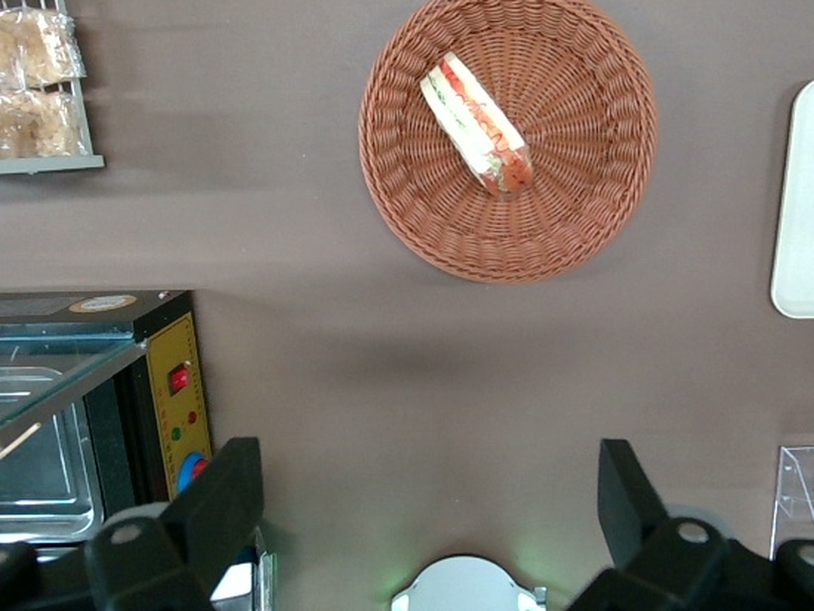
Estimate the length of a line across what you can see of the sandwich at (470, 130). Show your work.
Real size ≈ 5.2 cm
Edge pixels: (453, 144), (499, 109)
Apparent size = sqrt((499 - 453)^2 + (144 - 109)^2) = 58 px
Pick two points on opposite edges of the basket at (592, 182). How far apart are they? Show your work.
Real size ≈ 29.2 cm
Edge pixels: (358, 130), (656, 130)
Apparent size = 656 - 358 = 298 px
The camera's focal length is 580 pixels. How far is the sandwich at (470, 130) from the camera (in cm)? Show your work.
Depth = focal length * real size / apparent size = 580 * 5.2 / 58 = 52.0 cm
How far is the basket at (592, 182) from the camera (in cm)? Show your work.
Depth = focal length * real size / apparent size = 580 * 29.2 / 298 = 56.8 cm
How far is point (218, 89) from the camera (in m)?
0.608
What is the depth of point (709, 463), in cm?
70.6
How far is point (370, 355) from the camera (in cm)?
67.6
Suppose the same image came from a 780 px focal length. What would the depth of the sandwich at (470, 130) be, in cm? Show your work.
Depth = focal length * real size / apparent size = 780 * 5.2 / 58 = 69.9 cm
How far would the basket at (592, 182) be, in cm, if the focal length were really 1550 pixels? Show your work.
Depth = focal length * real size / apparent size = 1550 * 29.2 / 298 = 151.9 cm
